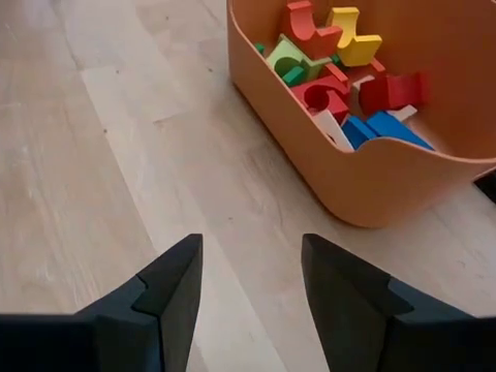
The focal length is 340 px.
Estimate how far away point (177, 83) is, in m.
0.361
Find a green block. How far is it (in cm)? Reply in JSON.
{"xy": [295, 76], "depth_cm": 33.4}
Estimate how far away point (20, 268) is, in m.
0.241
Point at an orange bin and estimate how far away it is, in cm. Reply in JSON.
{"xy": [462, 40], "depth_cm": 29.3}
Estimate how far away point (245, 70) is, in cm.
31.6
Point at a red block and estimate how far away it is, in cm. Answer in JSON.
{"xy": [391, 92], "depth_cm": 31.0}
